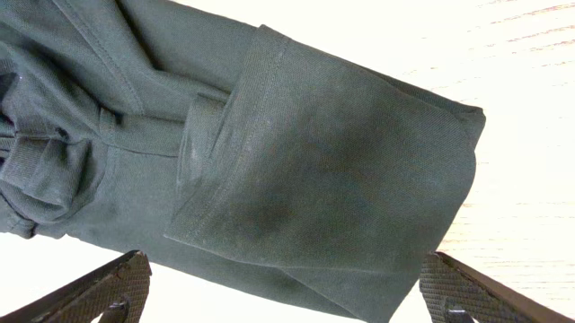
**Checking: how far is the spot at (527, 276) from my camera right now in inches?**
7.7 in

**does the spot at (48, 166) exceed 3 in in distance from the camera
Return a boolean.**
True

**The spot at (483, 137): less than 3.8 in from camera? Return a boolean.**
False

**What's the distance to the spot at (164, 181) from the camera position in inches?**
8.6 in

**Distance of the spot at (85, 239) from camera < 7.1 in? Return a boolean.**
False

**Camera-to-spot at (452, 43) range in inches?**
6.9 in

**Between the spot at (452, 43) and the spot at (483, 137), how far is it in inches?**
2.4 in

